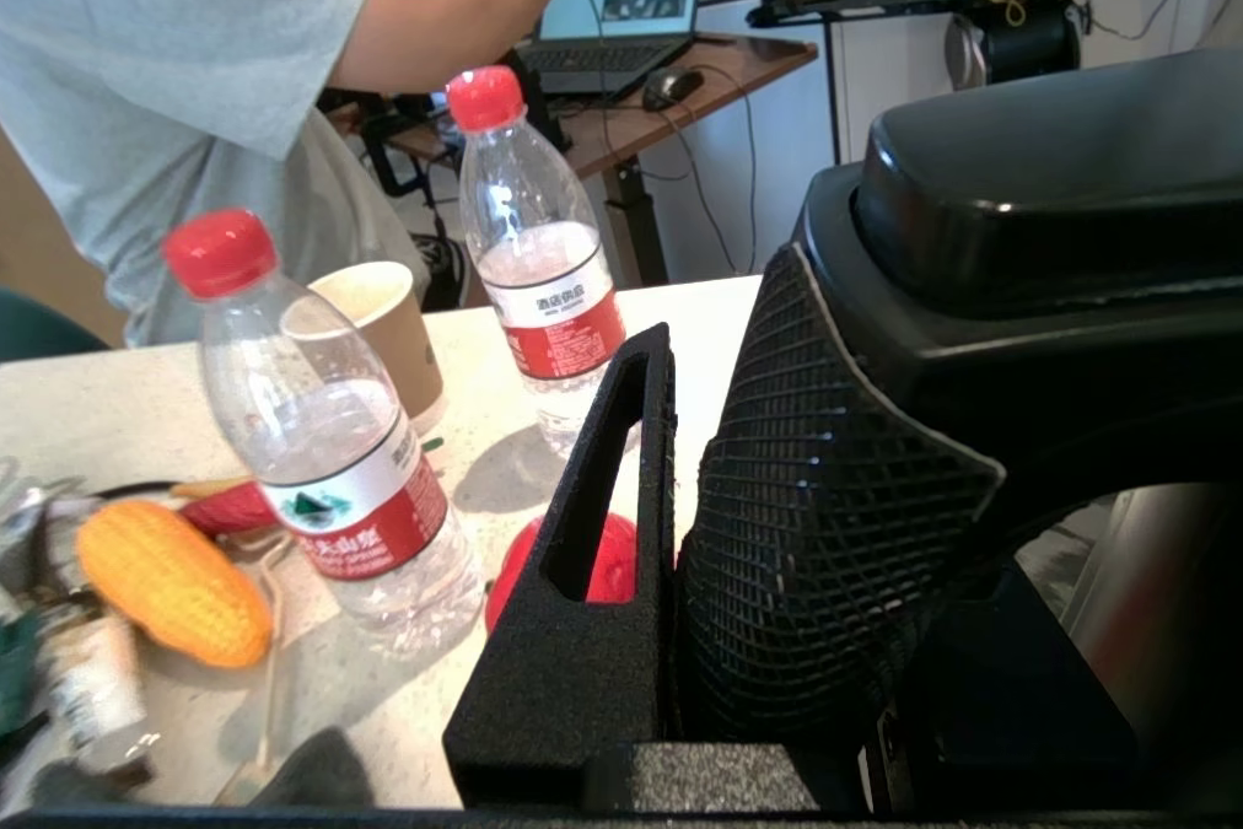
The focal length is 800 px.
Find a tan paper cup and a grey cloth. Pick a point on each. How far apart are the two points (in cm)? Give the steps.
Tan paper cup: pixel (369, 290), depth ~ 48.0 cm
Grey cloth: pixel (151, 50), depth ~ 63.4 cm
Gap in the image plane ~ 31.9 cm
Depth gap = 63.4 - 48.0 = 15.4 cm
Distance = sqrt(gap in the image plane**2 + depth gap**2) = sqrt(31.9**2 + 15.4**2) = 35.4 cm
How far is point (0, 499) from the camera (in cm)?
45.7
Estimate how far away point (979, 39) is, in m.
1.22
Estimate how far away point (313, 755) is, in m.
0.32
